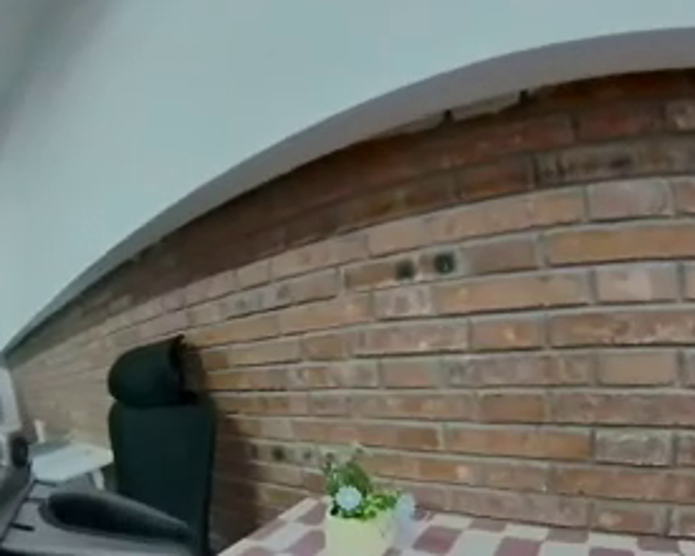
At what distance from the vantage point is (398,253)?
665mm

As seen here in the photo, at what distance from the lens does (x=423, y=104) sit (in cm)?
56.0

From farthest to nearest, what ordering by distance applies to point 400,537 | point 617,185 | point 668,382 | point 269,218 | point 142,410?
point 142,410 → point 269,218 → point 400,537 → point 617,185 → point 668,382

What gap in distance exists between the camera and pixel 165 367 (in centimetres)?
90.0

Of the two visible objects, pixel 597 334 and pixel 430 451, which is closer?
pixel 597 334

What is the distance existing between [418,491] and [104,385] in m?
1.436

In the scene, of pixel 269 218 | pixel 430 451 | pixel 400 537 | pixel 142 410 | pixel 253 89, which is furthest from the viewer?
pixel 142 410

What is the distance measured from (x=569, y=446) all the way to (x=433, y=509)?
283 mm

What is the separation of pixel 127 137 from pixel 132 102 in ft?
0.313

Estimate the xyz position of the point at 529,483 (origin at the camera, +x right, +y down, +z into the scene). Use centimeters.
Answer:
(28.5, 31.2, 49.0)

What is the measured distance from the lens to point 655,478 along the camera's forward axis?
0.378 m

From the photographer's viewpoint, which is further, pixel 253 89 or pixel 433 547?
pixel 253 89

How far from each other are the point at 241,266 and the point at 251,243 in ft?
0.199

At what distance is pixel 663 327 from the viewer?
409 mm

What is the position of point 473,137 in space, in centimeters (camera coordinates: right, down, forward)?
(18.8, -22.8, 59.8)

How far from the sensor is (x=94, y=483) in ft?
4.229

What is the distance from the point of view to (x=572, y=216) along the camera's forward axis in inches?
19.71

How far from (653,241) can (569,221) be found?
11.9 cm

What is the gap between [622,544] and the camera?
14.30 inches

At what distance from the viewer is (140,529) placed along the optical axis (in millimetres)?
190

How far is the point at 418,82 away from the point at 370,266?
12.16 inches

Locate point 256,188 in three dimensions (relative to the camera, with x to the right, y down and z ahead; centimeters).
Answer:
(-19.9, -20.0, 88.4)
